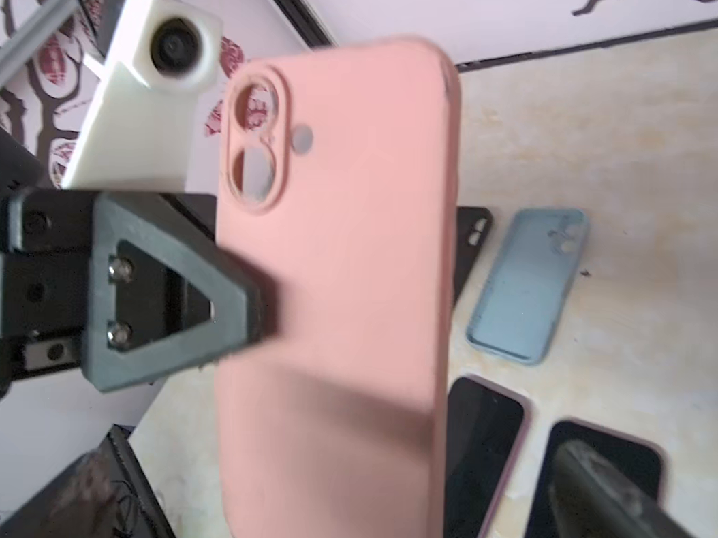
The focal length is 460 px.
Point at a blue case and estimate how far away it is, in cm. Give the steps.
Location: (524, 293)
Edge pixels: (501, 356), (556, 209)
Apparent size = √((556 - 501)² + (356 - 209)²) = 157 px
Real size ≈ 15.1 cm
Depth = focal length · real size / apparent size = 460 · 15.1 / 157 = 44.2 cm
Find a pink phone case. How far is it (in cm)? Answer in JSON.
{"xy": [334, 395], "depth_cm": 12.1}
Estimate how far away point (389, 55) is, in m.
0.111
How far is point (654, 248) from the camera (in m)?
0.378
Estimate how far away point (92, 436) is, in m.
0.744
